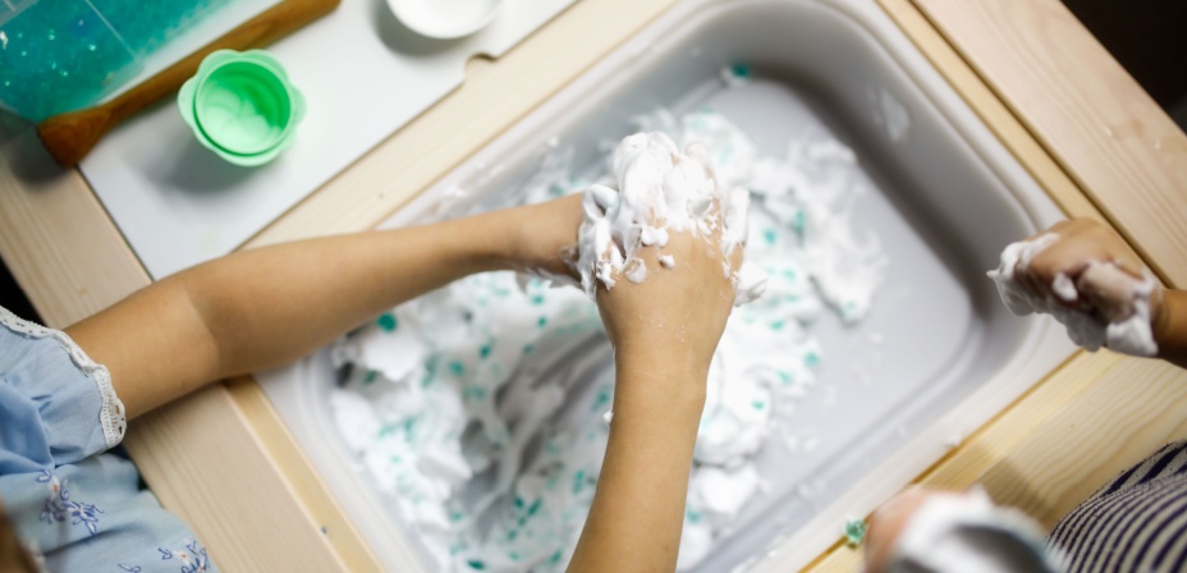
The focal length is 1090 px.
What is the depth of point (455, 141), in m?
0.627
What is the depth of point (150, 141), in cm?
61.9
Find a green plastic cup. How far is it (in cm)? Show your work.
Pixel: (242, 106)
Endpoints: (195, 76), (292, 138)
Size in pixels = sqrt((292 - 195)^2 + (138 - 76)^2) = 115 px
True size: about 6.5 cm
Depth = focal length * true size / size in pixels = 1090 * 6.5 / 115 = 61.6 cm
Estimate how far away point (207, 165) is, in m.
0.618
